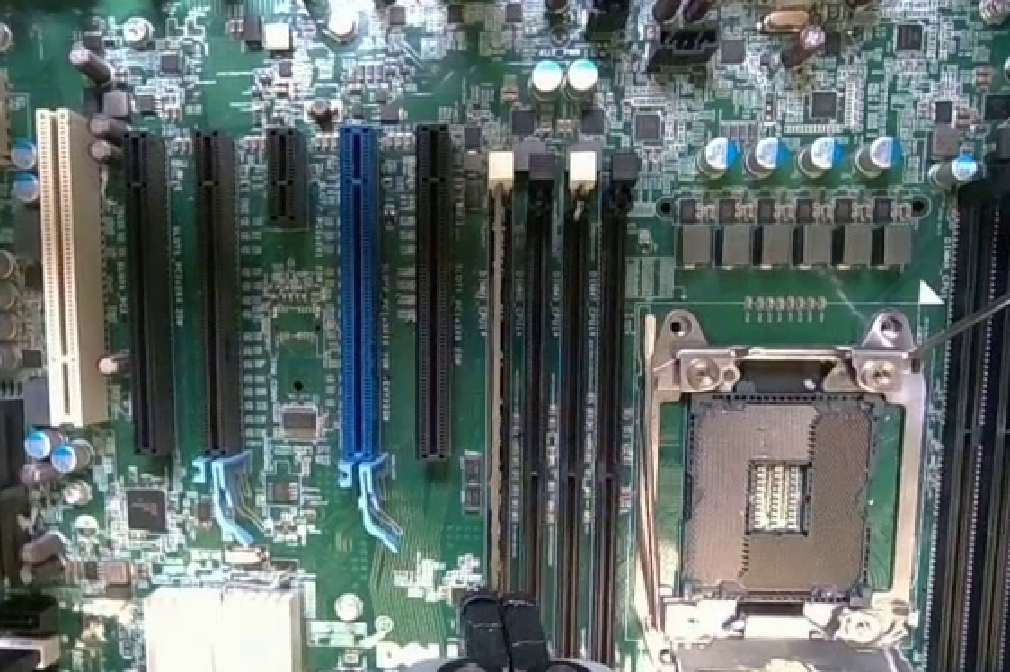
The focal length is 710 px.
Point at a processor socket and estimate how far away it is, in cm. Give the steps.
Position in the image: (779, 495)
Opposite edges: (781, 347), (781, 638)
Apparent size = 638 - 347 = 291 px
Real size ≈ 8.1 cm
Distance from the camera = focal length · real size / apparent size = 710 · 8.1 / 291 = 19.8 cm
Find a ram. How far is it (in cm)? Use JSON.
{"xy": [498, 367], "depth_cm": 19.6}
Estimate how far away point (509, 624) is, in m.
0.139
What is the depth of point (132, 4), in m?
0.197
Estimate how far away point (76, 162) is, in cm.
19.0
